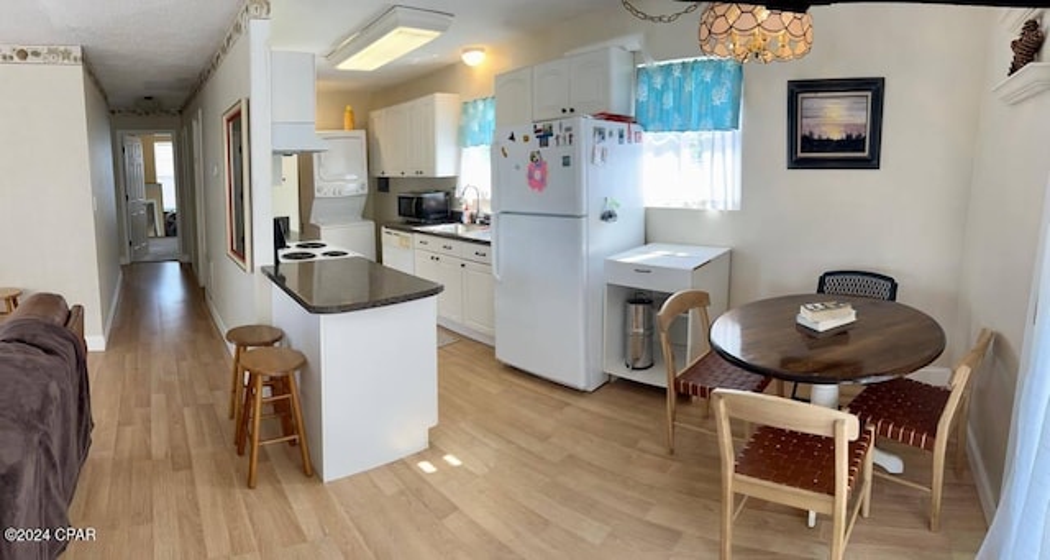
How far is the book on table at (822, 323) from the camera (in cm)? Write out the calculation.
Endpoints: (796, 322), (856, 319)
True span ≈ 25.1 cm
Span in pixels = √((856 - 796)² + (322 - 319)²) = 60 px
Focal length ≈ 630 px
Distance = focal length · true span / span in pixels = 630 · 25.1 / 60 = 263.6 cm
